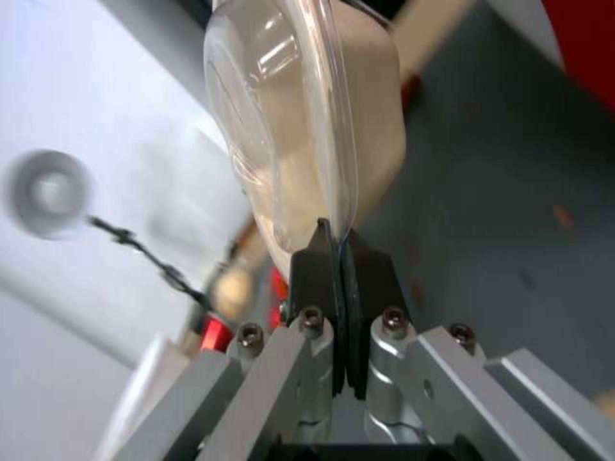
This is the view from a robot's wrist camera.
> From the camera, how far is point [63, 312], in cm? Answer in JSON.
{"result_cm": 114.6}
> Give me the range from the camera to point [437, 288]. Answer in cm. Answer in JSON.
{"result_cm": 28.3}
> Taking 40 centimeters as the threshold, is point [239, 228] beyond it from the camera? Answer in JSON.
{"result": true}
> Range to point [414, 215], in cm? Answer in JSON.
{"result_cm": 36.4}
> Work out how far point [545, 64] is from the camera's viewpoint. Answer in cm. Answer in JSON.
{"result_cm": 29.6}
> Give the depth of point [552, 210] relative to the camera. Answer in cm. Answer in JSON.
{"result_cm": 21.7}
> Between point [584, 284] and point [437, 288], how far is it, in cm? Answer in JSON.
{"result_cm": 11.4}
